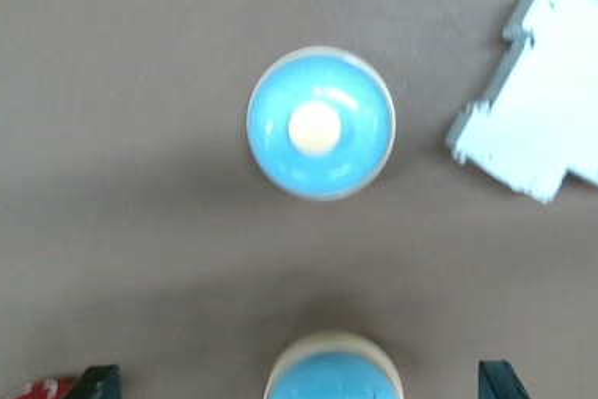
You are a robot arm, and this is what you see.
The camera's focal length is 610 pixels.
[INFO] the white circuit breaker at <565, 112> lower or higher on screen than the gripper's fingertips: higher
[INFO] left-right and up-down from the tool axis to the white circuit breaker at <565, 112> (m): 0.097 right; 0.067 up
